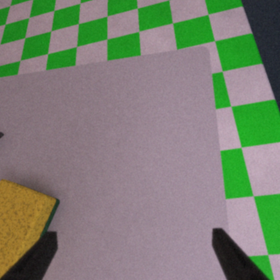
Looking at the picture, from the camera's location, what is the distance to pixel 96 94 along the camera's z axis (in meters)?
0.287

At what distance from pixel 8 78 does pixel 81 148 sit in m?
0.164

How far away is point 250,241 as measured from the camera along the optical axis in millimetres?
192

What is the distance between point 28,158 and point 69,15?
216 millimetres

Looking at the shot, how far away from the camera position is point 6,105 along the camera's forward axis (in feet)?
1.044

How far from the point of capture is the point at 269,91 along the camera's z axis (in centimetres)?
23.4

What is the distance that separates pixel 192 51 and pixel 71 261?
240mm

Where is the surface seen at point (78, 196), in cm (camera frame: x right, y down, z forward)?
(-5.9, 5.4, 24.4)

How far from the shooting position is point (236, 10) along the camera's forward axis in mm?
282

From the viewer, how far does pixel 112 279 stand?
0.208 m

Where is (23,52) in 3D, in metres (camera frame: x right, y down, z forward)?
(-0.164, -0.123, 0.352)

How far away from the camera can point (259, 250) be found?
0.189 m

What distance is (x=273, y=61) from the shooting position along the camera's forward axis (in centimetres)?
67.9

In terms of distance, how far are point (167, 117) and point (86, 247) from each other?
141 mm

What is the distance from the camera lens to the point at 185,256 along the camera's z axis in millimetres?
200

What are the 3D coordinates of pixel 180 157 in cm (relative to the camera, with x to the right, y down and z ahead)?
(3.8, 1.5, 23.2)

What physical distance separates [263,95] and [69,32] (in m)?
0.263

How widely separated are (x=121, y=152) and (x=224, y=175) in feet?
0.322
